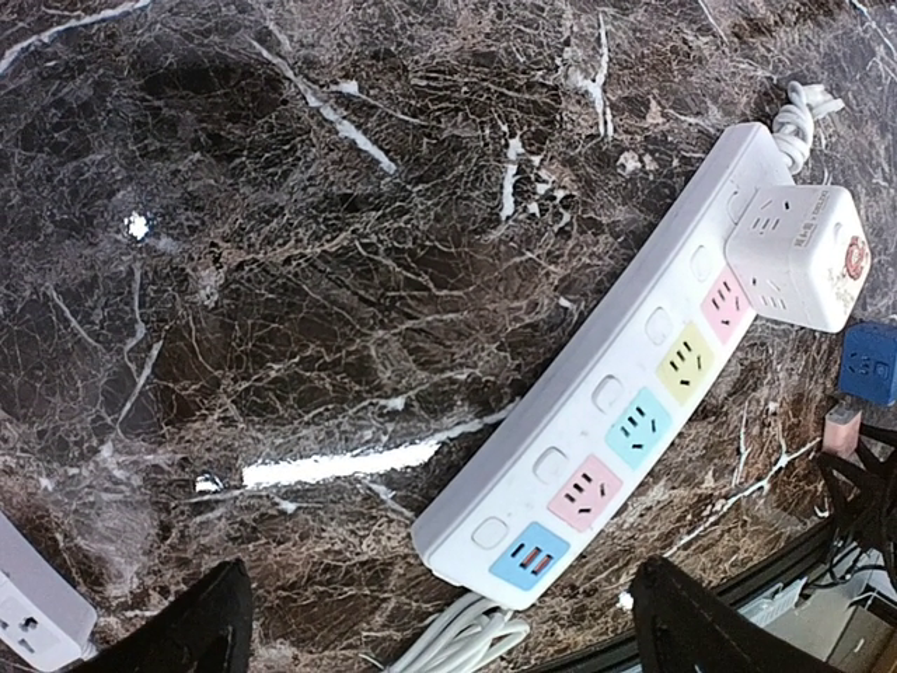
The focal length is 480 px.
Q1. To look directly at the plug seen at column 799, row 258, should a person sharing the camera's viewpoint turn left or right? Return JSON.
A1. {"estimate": "right"}

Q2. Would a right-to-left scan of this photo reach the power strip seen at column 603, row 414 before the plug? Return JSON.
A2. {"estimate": "no"}

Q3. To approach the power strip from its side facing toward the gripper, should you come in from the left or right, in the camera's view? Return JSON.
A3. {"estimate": "left"}

